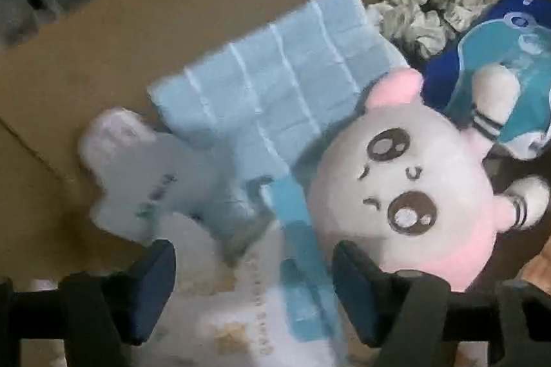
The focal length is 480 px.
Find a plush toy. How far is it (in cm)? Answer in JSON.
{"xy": [400, 185], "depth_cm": 20.5}
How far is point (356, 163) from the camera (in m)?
0.219
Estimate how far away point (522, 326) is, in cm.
6.7
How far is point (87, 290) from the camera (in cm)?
8.4
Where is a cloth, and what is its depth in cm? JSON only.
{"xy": [268, 101], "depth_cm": 27.6}
